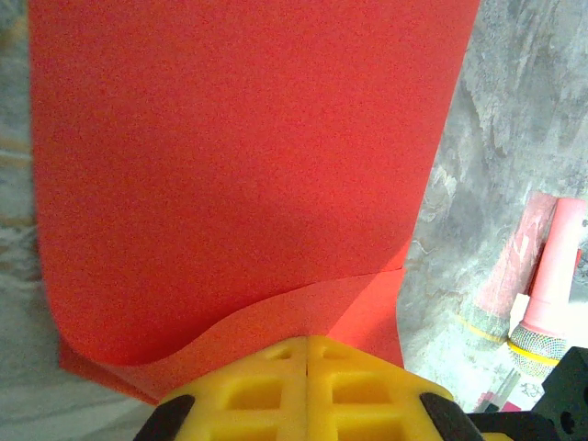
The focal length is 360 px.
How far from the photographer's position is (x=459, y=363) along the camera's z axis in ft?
0.779

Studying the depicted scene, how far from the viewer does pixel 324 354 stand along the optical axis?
8.0cm

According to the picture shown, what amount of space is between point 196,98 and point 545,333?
15.61 inches

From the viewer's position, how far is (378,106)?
0.087m

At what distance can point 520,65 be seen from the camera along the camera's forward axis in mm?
159

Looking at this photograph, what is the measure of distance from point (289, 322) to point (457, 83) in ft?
0.306

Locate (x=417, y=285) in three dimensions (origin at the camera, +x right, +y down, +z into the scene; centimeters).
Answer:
(4.7, 2.5, 14.2)

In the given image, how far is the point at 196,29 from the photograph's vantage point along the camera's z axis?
0.168 ft

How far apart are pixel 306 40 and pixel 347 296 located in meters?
0.066

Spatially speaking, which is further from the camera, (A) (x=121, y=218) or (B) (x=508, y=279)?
(B) (x=508, y=279)

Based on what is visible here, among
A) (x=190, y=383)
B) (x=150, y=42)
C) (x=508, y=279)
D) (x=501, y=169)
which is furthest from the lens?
(x=508, y=279)

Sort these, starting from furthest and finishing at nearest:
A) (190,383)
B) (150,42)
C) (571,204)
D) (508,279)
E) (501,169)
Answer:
(571,204) → (508,279) → (501,169) → (190,383) → (150,42)

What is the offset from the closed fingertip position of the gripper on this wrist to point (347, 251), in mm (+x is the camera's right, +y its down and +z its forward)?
(12, -27, 3)

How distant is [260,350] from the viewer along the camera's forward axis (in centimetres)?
8.1

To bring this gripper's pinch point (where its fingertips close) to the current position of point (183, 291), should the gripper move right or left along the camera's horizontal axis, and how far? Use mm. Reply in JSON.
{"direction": "left", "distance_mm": 21}

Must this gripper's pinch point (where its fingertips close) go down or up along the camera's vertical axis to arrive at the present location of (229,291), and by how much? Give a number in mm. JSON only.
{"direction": "up", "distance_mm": 21}

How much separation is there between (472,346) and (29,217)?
0.274m

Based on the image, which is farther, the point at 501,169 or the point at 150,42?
the point at 501,169

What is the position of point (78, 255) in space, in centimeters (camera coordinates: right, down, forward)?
(-3.0, 0.5, 4.9)

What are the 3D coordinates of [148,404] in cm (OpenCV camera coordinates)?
(-2.7, 3.3, 6.4)

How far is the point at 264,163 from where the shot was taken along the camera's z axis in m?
0.068

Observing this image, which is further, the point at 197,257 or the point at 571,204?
the point at 571,204

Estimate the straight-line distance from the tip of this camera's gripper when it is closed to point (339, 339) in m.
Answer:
0.016

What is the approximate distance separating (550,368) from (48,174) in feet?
1.356

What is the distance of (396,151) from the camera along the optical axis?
0.326ft

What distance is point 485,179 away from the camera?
167 mm

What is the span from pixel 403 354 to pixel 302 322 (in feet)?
0.276
